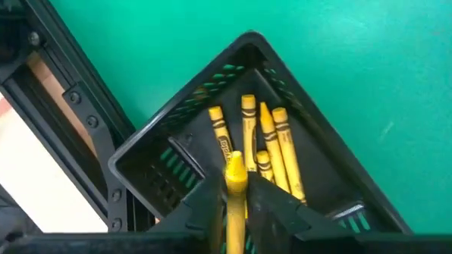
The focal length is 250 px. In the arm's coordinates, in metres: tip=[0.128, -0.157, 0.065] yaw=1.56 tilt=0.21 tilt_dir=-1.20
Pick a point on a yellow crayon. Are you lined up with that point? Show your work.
Yellow crayon: at (233, 182)
Where the gripper would land: (234, 181)
Error right in the picture ≈ 0.001 m
Error up in the picture ≈ 0.010 m
Picture right, in the arm's axes = (cos(yaw), sin(yaw)) = (cos(1.56), sin(1.56)) = (0.011, 1.000)
Picture up, in the arm's axes = (-sin(yaw), cos(yaw)) = (-1.000, 0.011)
Move = error right × picture right + error up × picture up = 0.001 × (0.011, 1.000) + 0.010 × (-1.000, 0.011) = (-0.010, 0.001) m
New position = tip + move = (0.128, -0.157) + (-0.010, 0.001) = (0.118, -0.156) m
Distance to move = √((-0.010)² + 0.001²) = 0.010 m
Lined up (within 0.02 m)? 0.010 < 0.02, so yes
